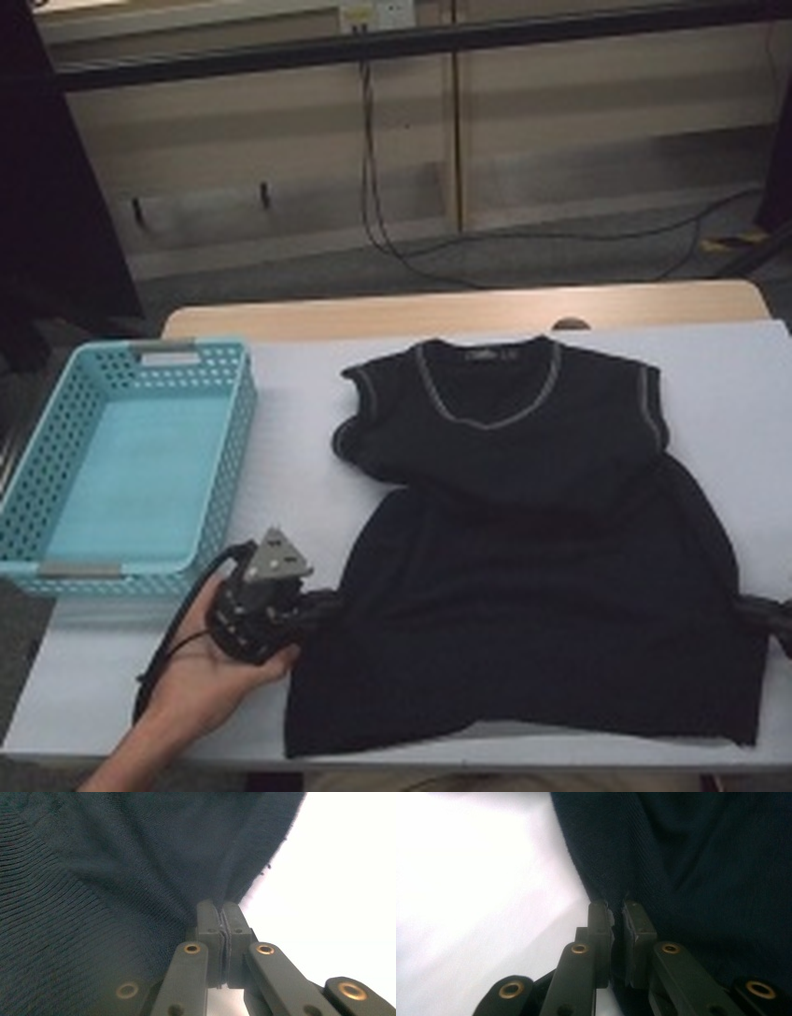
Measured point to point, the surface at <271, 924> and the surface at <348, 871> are 8.0cm apart.
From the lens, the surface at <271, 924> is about 14.8cm away.
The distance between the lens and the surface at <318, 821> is 18.2cm.
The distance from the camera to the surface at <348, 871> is 16.1cm.
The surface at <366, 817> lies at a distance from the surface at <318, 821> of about 4.4cm.
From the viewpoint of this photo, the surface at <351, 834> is 17.6cm away.
